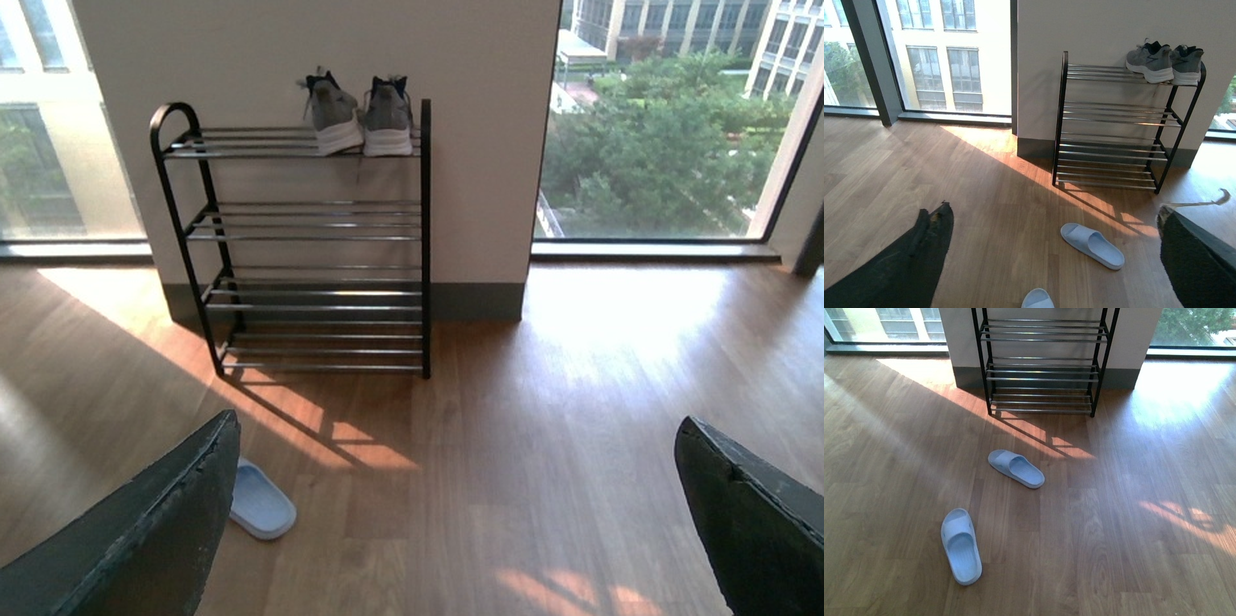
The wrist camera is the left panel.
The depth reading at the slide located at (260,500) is 89.9 cm.
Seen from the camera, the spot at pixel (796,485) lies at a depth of 7.9 cm.
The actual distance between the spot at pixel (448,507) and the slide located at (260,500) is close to 32.4 cm.
